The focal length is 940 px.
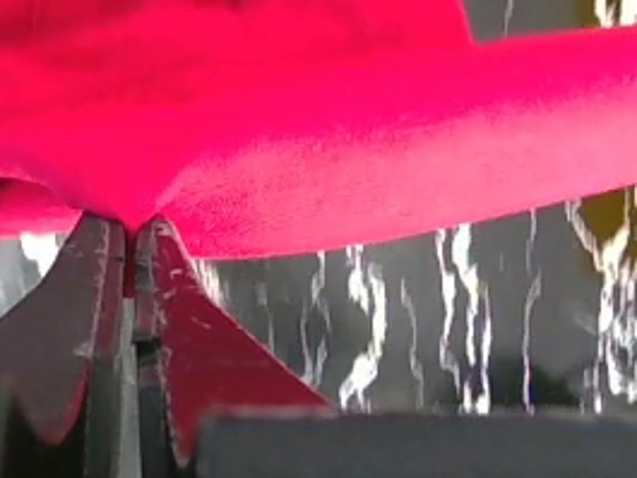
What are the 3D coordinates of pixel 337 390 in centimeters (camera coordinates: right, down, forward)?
(0.7, 6.4, 42.2)

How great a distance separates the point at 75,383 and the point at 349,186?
10.2 centimetres

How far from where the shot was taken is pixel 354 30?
0.358m

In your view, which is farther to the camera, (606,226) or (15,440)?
(606,226)

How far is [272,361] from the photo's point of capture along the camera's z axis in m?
0.091

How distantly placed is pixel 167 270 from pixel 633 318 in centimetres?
45.7

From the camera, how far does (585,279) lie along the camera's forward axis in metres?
0.502

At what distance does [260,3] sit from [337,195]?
179 millimetres

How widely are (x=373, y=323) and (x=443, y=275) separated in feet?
0.139

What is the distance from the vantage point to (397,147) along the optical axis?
177 millimetres

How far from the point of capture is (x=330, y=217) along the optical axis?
0.586 ft

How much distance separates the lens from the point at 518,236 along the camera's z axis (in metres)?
0.466

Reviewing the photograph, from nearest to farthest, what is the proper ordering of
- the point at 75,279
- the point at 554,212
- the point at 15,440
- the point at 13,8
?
1. the point at 15,440
2. the point at 75,279
3. the point at 13,8
4. the point at 554,212

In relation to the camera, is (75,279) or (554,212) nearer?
(75,279)

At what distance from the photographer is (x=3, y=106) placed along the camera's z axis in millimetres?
278

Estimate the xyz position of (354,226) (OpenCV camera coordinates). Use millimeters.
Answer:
(6, -3, 183)

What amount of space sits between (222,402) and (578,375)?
0.462 m

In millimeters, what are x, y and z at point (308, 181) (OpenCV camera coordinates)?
(-2, -10, 170)

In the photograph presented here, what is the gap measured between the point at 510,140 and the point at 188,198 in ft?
0.228

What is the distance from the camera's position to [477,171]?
0.628 feet

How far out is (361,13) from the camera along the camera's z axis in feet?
1.184

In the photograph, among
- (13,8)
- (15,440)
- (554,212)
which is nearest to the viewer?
(15,440)
